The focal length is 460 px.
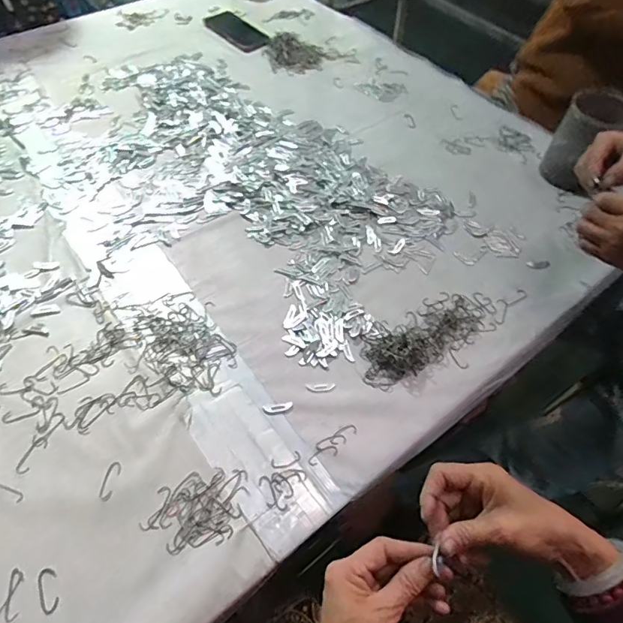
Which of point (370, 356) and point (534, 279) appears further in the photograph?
point (534, 279)

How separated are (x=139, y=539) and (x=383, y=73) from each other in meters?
0.993

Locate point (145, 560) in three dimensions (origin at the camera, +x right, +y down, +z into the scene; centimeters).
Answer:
(-17.2, 25.7, 47.2)

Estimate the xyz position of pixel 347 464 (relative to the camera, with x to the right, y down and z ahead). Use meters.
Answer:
(0.041, 0.178, 0.534)

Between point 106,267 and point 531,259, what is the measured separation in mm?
667

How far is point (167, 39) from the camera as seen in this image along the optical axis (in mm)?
1099

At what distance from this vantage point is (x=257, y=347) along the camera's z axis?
0.619 metres

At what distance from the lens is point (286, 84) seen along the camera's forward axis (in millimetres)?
994

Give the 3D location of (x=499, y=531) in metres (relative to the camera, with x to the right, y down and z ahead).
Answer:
(0.144, 0.169, 0.354)

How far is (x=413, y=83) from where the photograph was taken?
0.996 metres

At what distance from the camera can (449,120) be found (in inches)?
37.60

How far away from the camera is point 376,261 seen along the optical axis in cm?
72.2

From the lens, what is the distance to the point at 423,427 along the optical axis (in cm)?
56.9

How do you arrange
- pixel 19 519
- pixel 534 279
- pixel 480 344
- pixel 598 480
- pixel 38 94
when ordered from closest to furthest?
pixel 19 519
pixel 480 344
pixel 534 279
pixel 598 480
pixel 38 94

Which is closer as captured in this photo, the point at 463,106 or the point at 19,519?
the point at 19,519

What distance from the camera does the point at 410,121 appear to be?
3.062 ft

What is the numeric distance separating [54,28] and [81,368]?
0.974 m

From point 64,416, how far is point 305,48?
3.014 feet

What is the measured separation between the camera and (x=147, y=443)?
54.1 cm

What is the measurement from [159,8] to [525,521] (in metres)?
1.353

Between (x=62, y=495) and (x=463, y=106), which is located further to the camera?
(x=463, y=106)

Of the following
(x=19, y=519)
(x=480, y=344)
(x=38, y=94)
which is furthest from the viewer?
(x=38, y=94)

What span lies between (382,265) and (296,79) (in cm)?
53.7
